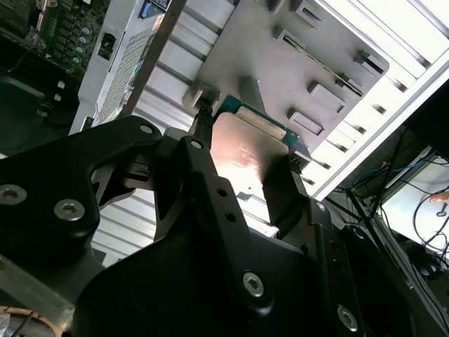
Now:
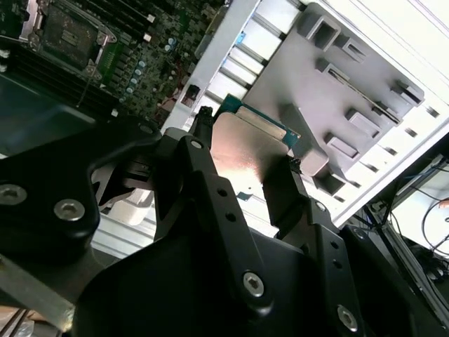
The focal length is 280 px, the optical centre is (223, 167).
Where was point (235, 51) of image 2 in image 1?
[184, 17]
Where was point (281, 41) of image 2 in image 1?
[234, 6]
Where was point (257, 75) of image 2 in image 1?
[211, 45]
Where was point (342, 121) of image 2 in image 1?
[305, 94]
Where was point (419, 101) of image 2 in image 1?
[381, 71]
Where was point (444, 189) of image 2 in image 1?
[435, 183]
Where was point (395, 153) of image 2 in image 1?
[364, 131]
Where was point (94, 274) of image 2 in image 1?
on the gripper
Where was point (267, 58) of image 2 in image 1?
[220, 26]
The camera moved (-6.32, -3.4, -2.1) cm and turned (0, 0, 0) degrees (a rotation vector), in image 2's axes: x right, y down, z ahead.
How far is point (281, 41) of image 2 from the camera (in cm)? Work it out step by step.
In image 1: (234, 6)
Lens distortion: small
Without the rotation = (234, 6) rotated by (0, 0, 0) degrees = (234, 6)
Shift in x = 234 - 281 = -47 px
Pixels from centre = 234 - 223 = 11 px
Depth = (focal length · move right - pixels from centre · move ahead) / shift = (280 · (-6.32) - 11 · (-2.1)) / (-47) = (-1769.6 - (-23.1)) / (-47) = -1746.5 / (-47) = 37.2 cm
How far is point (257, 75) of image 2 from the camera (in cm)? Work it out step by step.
In image 1: (211, 45)
Lens distortion: small
Without the rotation = (211, 45) rotated by (0, 0, 0) degrees = (211, 45)
Shift in x = 211 - 257 = -46 px
Pixels from centre = 211 - 223 = -12 px
Depth = (focal length · move right - pixels from centre · move ahead) / shift = (280 · (-6.32) - (-12) · (-2.1)) / (-46) = (-1769.6 - 25.2) / (-46) = -1794.8 / (-46) = 39.0 cm
